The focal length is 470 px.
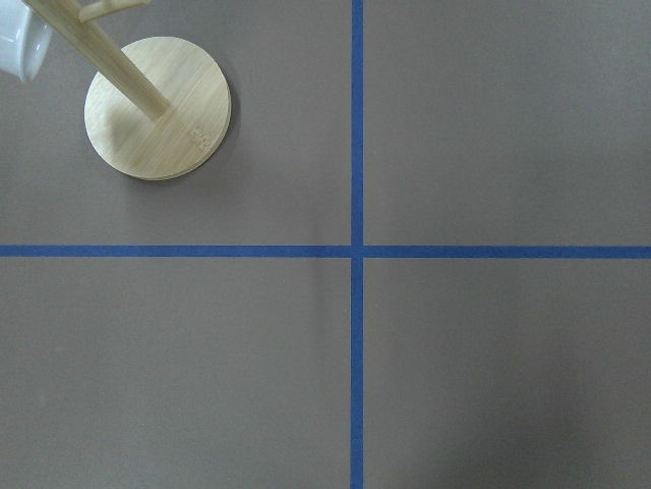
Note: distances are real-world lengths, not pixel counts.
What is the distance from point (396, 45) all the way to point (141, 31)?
225 millimetres

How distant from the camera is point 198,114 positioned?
1.298 ft

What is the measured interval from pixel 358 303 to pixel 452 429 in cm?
12.1

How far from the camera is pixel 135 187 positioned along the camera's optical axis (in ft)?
1.33

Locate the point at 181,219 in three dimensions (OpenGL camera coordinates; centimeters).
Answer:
(-12.2, 2.3, -39.9)

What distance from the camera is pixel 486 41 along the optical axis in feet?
1.31

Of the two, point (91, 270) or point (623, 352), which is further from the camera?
point (91, 270)

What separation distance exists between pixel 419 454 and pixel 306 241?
0.19 metres

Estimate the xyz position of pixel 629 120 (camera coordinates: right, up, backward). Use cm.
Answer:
(24.8, 10.4, -38.6)

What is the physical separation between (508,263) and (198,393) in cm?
27.0

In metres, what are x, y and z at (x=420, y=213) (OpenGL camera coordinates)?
(0.077, 0.028, -0.387)

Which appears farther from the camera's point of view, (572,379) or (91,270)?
(91,270)

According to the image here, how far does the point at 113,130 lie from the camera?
39.9 centimetres

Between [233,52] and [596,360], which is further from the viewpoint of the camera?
[233,52]

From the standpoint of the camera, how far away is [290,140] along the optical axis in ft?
1.31

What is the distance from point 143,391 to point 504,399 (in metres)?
0.29

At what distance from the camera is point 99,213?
0.40m

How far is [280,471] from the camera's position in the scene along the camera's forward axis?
1.218 ft

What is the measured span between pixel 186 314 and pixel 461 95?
0.29 meters

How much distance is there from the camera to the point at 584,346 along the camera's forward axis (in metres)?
0.37

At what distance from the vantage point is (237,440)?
376 millimetres
